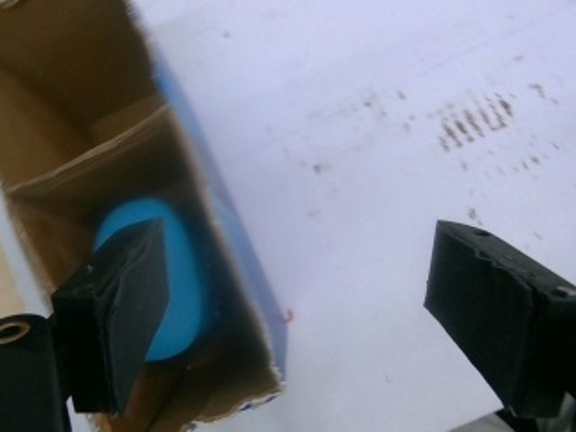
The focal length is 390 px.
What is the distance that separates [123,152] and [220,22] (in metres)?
0.228

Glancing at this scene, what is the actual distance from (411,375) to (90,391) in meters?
0.334

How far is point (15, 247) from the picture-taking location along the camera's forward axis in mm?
363

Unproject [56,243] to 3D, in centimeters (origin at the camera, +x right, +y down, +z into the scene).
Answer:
(-13.2, 1.6, 21.3)

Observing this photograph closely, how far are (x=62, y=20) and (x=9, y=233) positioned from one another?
231mm

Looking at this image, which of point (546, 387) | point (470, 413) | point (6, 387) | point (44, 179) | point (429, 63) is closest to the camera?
point (6, 387)

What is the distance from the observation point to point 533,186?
0.365 metres

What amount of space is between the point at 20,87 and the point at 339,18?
0.279 m

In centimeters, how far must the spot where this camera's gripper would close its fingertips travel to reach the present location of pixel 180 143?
10.5

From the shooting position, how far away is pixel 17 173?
0.676 ft

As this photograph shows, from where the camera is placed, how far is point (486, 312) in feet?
0.267

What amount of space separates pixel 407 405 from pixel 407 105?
26.9cm

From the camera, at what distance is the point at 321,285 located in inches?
13.92

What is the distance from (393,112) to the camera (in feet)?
1.206

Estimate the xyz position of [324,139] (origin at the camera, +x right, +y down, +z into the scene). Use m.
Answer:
(0.033, -0.071, 0.364)

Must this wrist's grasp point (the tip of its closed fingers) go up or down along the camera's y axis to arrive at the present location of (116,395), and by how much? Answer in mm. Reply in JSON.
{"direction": "down", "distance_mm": 26}

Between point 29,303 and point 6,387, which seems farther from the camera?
point 29,303

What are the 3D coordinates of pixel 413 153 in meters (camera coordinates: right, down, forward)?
(0.113, -0.057, 0.365)

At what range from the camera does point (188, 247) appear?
8.18 inches

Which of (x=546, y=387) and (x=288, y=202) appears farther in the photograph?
(x=288, y=202)

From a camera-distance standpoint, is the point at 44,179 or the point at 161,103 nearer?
the point at 44,179

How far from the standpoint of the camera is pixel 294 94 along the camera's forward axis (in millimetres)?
367

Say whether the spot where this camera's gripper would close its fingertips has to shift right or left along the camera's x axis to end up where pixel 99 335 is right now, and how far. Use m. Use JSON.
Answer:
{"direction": "left", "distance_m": 0.034}

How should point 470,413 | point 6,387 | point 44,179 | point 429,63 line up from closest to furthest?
point 6,387 < point 44,179 < point 470,413 < point 429,63

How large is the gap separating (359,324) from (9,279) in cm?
33.8

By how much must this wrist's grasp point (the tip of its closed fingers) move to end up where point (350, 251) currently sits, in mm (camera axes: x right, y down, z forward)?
(54, 24, 243)

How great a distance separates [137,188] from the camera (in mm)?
276
